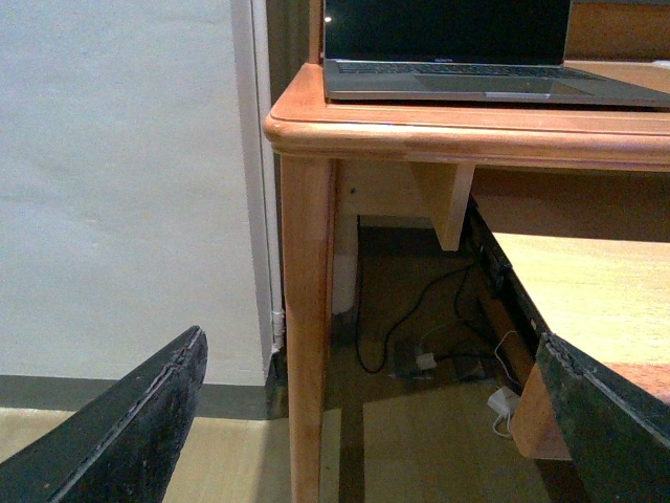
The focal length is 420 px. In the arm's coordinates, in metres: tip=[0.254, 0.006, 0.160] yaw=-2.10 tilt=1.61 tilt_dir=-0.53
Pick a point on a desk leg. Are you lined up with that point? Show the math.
Desk leg: pixel (310, 313)
Spot straight below the gripper: below the image
Error right in the image ≈ -0.025 m
Error up in the image ≈ 0.243 m
Image right, in the arm's axes = (cos(yaw), sin(yaw)) = (cos(-2.10), sin(-2.10)) = (-0.505, -0.863)
Image up, in the arm's axes = (-sin(yaw), cos(yaw)) = (0.863, -0.505)
Move = error right × image right + error up × image up = -0.025 × (-0.505, -0.863) + 0.243 × (0.863, -0.505) = (0.222, -0.101) m
Goal = tip + move = (0.254, 0.006) + (0.222, -0.101) = (0.476, -0.095) m
Distance to move = √(0.222² + (-0.101)²) = 0.244 m
Lined up (within 0.02 m)? 0.244 ≥ 0.02, so no
